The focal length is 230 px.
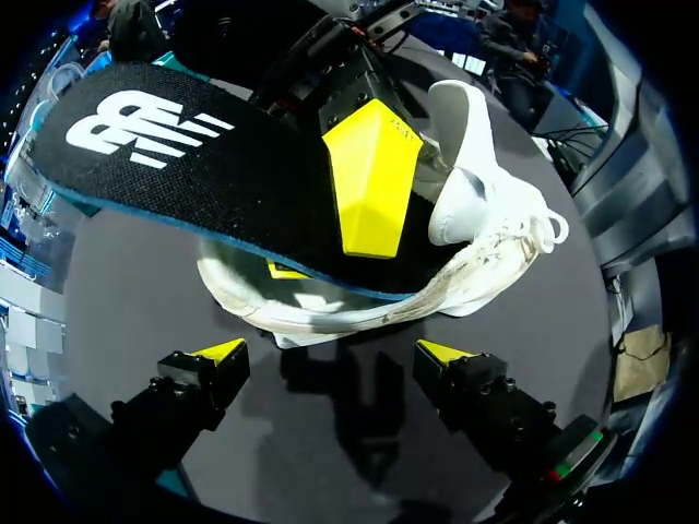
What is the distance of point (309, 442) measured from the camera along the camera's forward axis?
0.15 metres

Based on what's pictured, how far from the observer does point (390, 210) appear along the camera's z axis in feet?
0.23

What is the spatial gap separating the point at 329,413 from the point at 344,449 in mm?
39

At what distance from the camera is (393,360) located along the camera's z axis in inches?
6.82

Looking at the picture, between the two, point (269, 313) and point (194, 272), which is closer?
point (269, 313)

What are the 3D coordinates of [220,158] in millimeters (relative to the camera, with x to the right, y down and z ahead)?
(-31, -26, 48)

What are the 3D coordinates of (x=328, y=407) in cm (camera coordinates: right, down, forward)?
(-1.2, 12.0, 16.3)

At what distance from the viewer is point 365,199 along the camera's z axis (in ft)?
0.21

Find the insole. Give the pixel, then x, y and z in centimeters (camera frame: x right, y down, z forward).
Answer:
(187, 164), at (-3.7, -2.3, 4.3)

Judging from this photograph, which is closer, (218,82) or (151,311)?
(151,311)

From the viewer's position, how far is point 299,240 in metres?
0.06

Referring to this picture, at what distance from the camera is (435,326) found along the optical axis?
0.18 metres

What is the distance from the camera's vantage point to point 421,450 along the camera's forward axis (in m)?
0.14

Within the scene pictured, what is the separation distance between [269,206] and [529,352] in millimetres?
252

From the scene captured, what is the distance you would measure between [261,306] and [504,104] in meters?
0.53

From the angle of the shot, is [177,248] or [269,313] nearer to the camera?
[269,313]

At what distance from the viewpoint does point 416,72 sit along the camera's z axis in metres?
0.33
